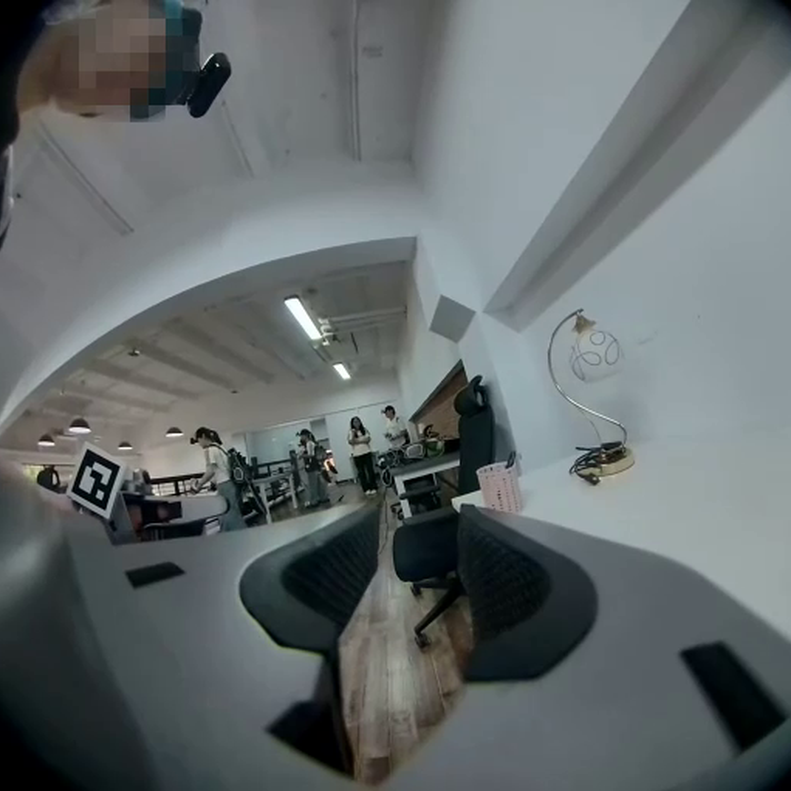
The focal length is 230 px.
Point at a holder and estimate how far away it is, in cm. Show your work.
Pixel: (500, 486)
Endpoints: (480, 488), (519, 483)
Size in the image = √((519 - 480)² + (488 - 483)²) = 39 px
Actual size ≈ 8.0 cm
Depth = focal length · actual size / size in the image = 230 · 8.0 / 39 = 47.2 cm
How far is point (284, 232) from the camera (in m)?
1.26
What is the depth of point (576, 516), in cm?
33.8
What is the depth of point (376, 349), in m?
4.98
